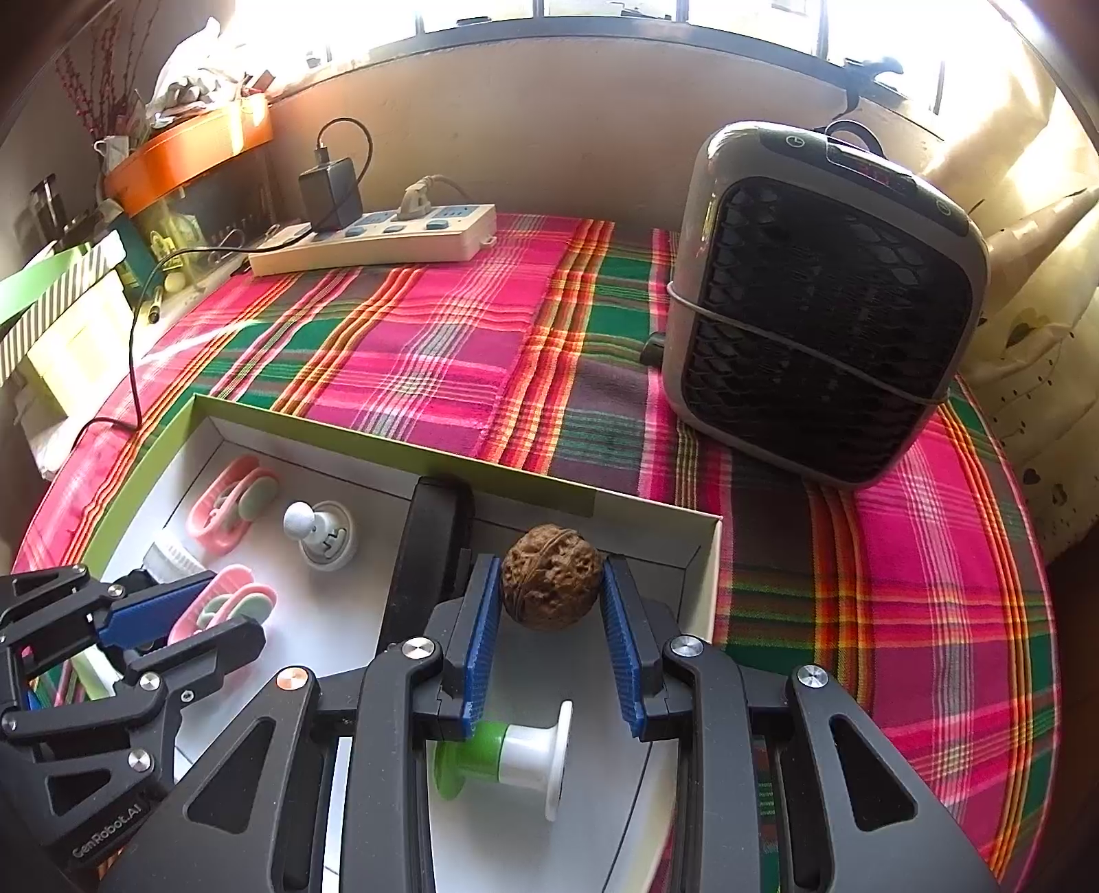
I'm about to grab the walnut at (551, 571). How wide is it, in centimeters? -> I'd say 2.7 cm.
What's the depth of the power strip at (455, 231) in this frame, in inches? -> Approximately 10.9 in.
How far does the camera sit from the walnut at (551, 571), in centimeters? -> About 10.7 cm.
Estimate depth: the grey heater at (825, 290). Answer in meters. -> The grey heater at (825, 290) sits about 0.103 m away.
